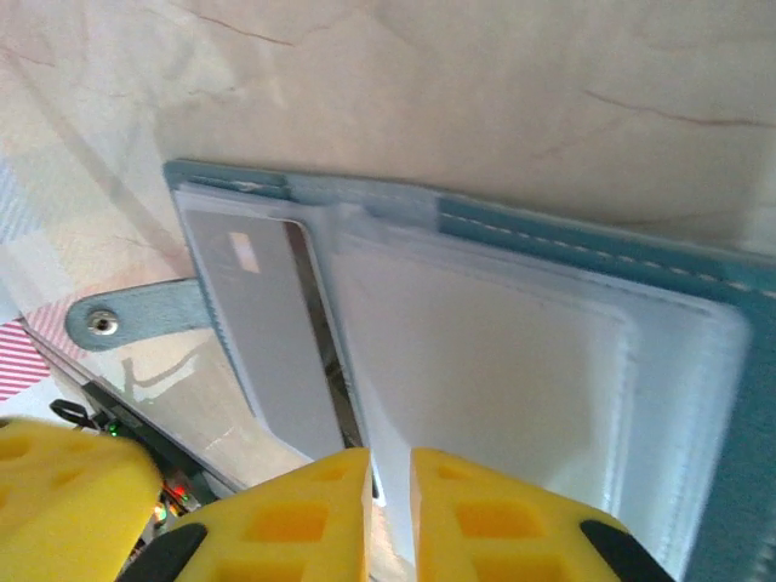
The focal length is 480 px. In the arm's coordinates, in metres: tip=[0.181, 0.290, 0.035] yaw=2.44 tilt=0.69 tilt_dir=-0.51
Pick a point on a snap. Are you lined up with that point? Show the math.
Snap: at (103, 321)
Where the gripper would land if it went straight down: (445, 412)
Offset right in the image ≈ -0.131 m
Offset up in the image ≈ -0.020 m, after correcting for the viewing angle (in raw pixels, the point is above the landing spot)
Image right, in the arm's axes = (cos(yaw), sin(yaw)) = (cos(2.44), sin(2.44)) = (-0.764, 0.645)
Image up, in the arm's axes = (-sin(yaw), cos(yaw)) = (-0.645, -0.764)
Move = offset right * image right + offset up * image up = -0.131 * (-0.764, 0.645) + (-0.020) * (-0.645, -0.764) = (0.113, -0.069) m
New position = tip + move = (0.181, 0.290) + (0.113, -0.069) = (0.294, 0.221) m
Length of the move = sqrt(0.113^2 + (-0.069)^2) = 0.132 m
Lined up (within 0.02 m)? 0.132 >= 0.02, so no
